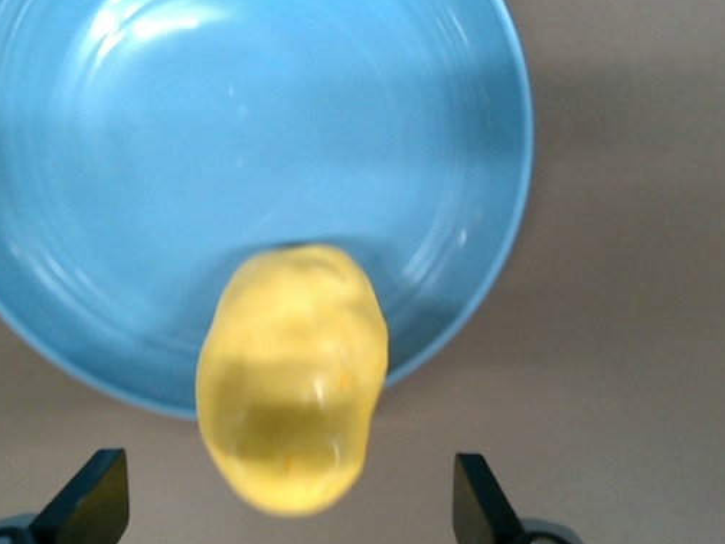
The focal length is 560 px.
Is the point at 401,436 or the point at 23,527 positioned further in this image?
the point at 401,436

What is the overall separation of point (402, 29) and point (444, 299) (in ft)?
0.325

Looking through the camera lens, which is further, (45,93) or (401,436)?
(401,436)

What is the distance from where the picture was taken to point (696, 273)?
0.246 metres

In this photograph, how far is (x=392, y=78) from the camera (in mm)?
195

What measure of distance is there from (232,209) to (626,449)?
22.2 centimetres

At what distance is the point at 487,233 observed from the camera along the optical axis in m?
0.208

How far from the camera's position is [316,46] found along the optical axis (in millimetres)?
189

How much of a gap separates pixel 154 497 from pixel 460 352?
0.163m

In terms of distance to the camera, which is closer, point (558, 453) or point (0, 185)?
point (0, 185)

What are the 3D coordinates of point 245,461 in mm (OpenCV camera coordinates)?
(-38, 61, 178)

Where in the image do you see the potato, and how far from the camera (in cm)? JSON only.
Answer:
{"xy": [291, 374], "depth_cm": 17.4}

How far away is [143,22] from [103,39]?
0.015 metres

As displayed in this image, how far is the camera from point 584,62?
20.7 cm

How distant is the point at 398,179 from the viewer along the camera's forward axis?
8.23 inches

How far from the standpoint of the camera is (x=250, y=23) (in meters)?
0.184

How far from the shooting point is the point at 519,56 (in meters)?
0.179

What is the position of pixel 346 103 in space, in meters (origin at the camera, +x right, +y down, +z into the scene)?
(-0.006, -0.060, 0.198)
